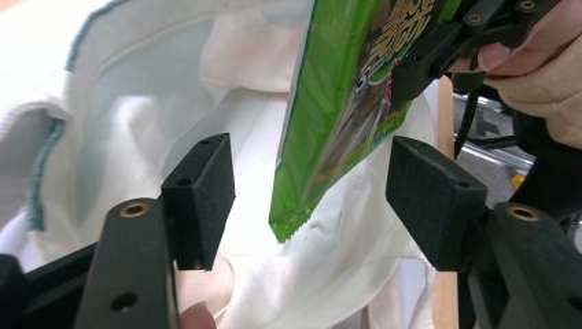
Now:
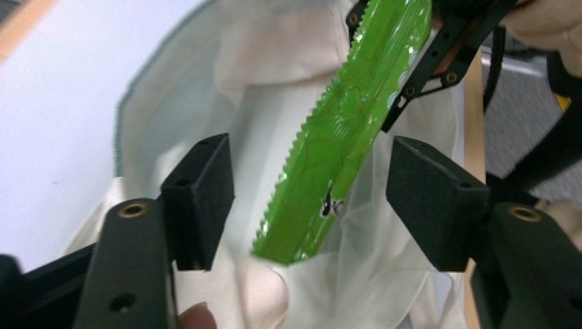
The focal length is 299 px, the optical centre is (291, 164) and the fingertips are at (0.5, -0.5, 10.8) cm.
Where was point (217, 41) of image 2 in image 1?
[210, 20]
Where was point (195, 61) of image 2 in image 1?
[184, 27]
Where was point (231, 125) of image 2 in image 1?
[205, 118]
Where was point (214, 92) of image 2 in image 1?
[196, 79]
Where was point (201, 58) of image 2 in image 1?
[190, 28]
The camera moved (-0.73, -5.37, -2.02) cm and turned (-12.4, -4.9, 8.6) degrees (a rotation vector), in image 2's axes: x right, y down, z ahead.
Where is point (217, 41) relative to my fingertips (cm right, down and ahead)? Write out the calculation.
Same point in image 1: (210, 20)
Lens distortion: small
Corrected for the turn = (210, 20) rotated by (12.4, 4.9, -8.6) degrees = (200, -51)
Disparity in y = -51 − 41 = -92 px
Pixels from centre = -51 − 164 = -215 px
Depth = (focal length × move down − pixels from centre × move ahead) ÷ disparity = (299 × (-5.37) − (-215) × (-2.02)) ÷ (-92) = (-1605.63 − 434.3) ÷ (-92) = -2039.93 ÷ (-92) = 22.2 cm
Right of the camera = (x − centre x) × depth ÷ focal length = (217 − 291) × 22.2 ÷ 299 = -5.5 cm
Down from the camera = (y − centre y) × depth ÷ focal length = (41 − 164) × 22.2 ÷ 299 = -9.1 cm
Offset = (right, down, depth) − fingertips = (-5.5, -9.1, 22.2) − (0.5, -0.5, 10.8) = (-6.0, -8.6, 11.4) cm
Between the fingers? no
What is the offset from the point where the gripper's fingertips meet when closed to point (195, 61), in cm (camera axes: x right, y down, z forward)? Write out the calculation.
Same point in image 1: (184, 27)
Lens distortion: small
Corrected for the turn = (184, 27) rotated by (12.4, 4.9, -8.6) degrees = (174, -36)
Disparity in y = -36 − 61 = -97 px
Pixels from centre = -36 − 164 = -200 px
Depth = (focal length × move down − pixels from centre × move ahead) ÷ disparity = (299 × (-5.37) − (-200) × (-2.02)) ÷ (-97) = (-1605.63 − 404) ÷ (-97) = -2009.63 ÷ (-97) = 20.7 cm
Right of the camera = (x − centre x) × depth ÷ focal length = (195 − 291) × 20.7 ÷ 299 = -6.6 cm
Down from the camera = (y − centre y) × depth ÷ focal length = (61 − 164) × 20.7 ÷ 299 = -7.1 cm
Offset = (right, down, depth) − fingertips = (-6.6, -7.1, 20.7) − (0.5, -0.5, 10.8) = (-7.1, -6.6, 9.9) cm
Between the fingers? no
